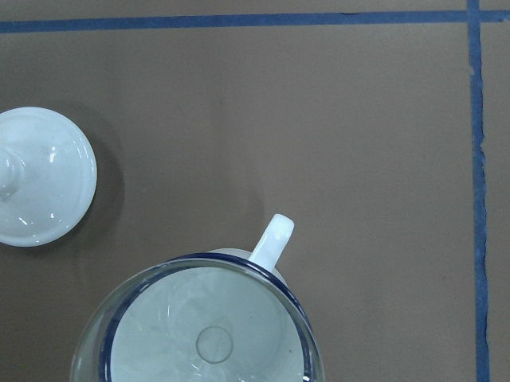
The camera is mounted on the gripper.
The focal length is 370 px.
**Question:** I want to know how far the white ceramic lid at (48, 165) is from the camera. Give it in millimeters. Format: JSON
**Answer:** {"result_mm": 286}

